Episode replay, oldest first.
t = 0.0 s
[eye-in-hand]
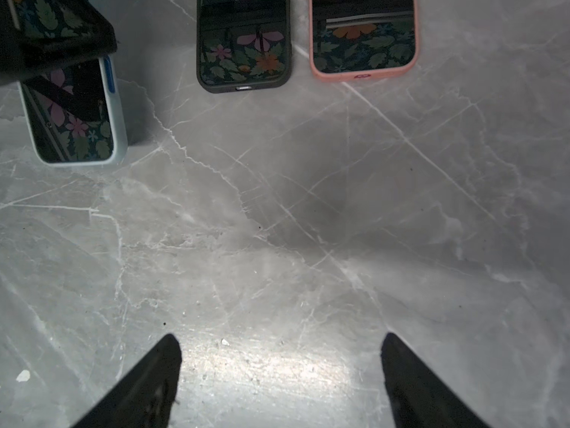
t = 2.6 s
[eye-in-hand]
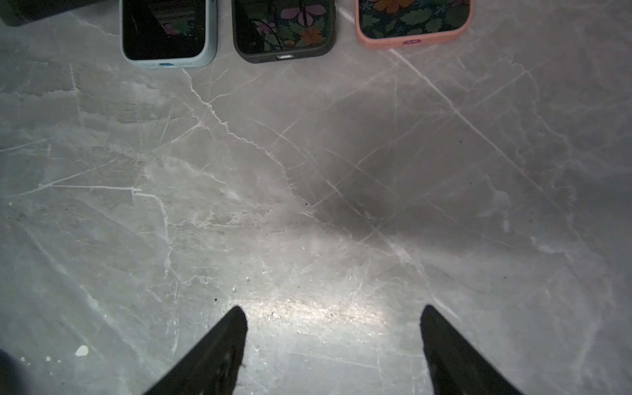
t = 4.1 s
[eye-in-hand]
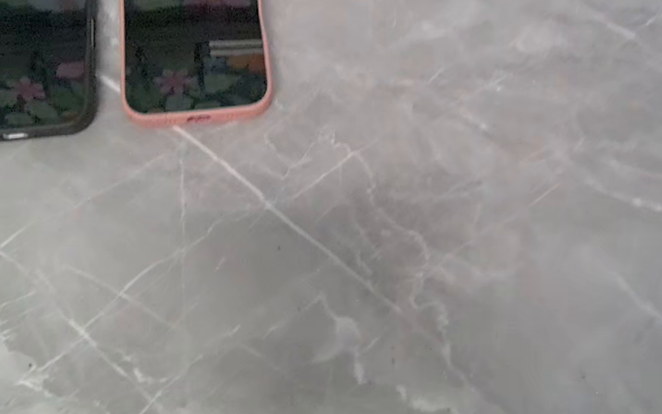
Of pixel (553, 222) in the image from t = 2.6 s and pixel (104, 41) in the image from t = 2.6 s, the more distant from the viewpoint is pixel (104, 41) in the image from t = 2.6 s.
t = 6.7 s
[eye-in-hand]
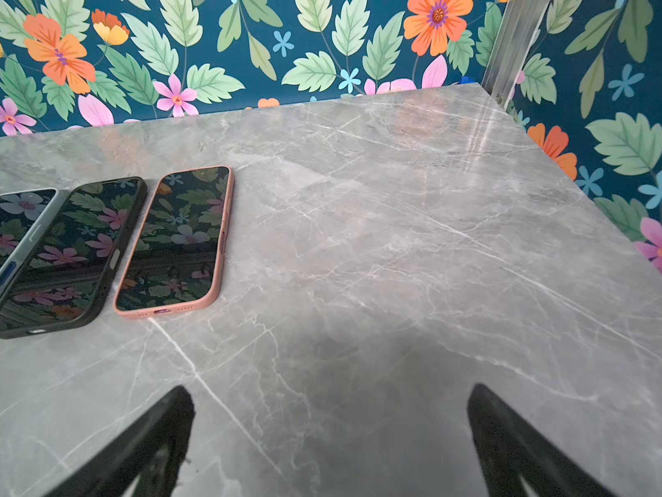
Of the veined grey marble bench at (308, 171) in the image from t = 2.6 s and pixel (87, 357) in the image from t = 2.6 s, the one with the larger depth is pixel (87, 357) in the image from t = 2.6 s.
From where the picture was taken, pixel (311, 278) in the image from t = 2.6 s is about 165 mm away.
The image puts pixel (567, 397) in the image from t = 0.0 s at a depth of 163 mm.
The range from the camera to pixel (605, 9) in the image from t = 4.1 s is 306 mm.
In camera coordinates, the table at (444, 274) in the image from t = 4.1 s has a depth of 239 mm.
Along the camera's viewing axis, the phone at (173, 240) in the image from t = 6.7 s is 225 mm out.
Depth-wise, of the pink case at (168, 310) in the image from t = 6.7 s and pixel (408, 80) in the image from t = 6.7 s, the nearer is the pink case at (168, 310) in the image from t = 6.7 s.
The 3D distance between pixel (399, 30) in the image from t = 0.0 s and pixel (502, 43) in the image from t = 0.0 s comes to 72 mm.
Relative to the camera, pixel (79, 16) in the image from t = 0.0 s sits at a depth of 131 mm.
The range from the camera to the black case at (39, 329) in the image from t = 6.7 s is 189 mm.
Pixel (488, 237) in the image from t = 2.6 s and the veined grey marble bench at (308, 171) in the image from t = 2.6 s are 131 mm apart.
